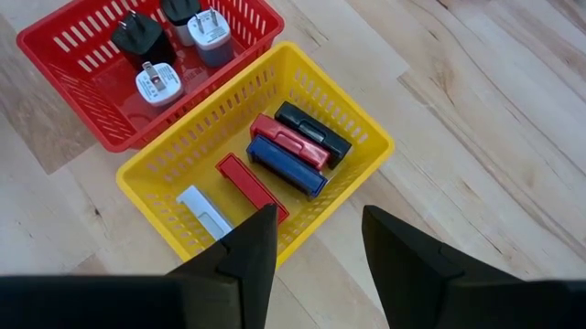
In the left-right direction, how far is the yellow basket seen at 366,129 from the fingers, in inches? Right by 1.6 in.
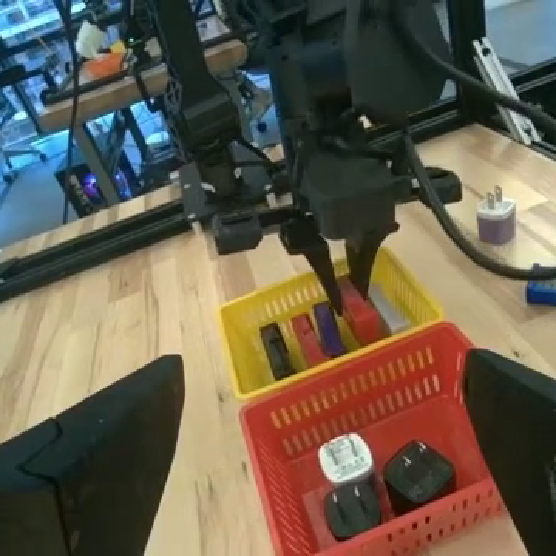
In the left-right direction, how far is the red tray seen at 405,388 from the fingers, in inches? Right by 2.8 in.
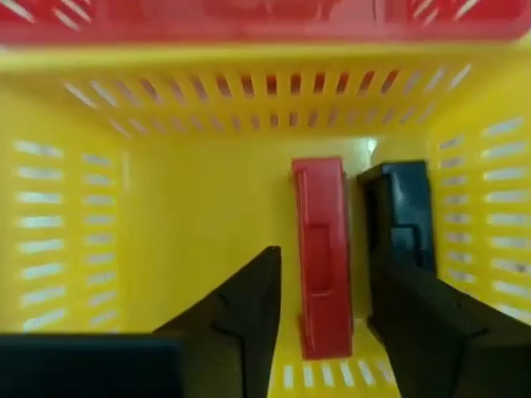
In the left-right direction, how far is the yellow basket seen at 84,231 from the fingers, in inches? Left by 3.2 in.
